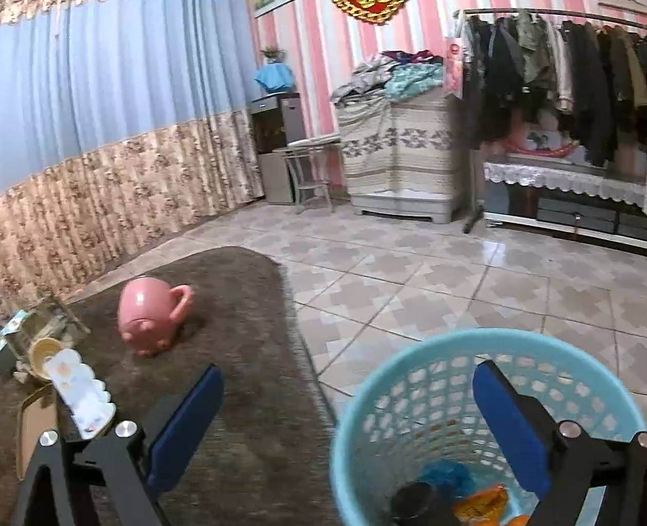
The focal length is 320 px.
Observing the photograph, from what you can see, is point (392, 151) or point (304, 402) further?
point (392, 151)

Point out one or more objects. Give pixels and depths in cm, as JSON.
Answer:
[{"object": "turquoise basket", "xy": [449, 345], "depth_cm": 27.4}, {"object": "dark cup", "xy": [423, 505], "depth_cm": 24.5}]

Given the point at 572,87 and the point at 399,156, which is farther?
the point at 399,156

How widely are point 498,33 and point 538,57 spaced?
0.887 ft

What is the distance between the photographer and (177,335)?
33.5 cm

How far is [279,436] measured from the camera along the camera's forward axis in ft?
0.694

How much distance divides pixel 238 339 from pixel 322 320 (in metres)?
0.894

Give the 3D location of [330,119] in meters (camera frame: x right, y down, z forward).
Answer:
(0.047, -1.260, 2.589)

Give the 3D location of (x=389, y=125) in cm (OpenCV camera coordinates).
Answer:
(39.3, -84.6, 178.2)

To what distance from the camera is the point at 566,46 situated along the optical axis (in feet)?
3.085

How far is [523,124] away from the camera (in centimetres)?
159.7

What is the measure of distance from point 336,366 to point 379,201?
1378 millimetres

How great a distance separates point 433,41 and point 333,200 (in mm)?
1560

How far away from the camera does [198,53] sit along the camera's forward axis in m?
2.247

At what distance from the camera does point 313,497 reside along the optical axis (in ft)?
0.529

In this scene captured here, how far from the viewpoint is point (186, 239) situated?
2.490m

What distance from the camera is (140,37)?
1800 mm

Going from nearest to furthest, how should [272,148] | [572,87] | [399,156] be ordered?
[572,87] → [399,156] → [272,148]
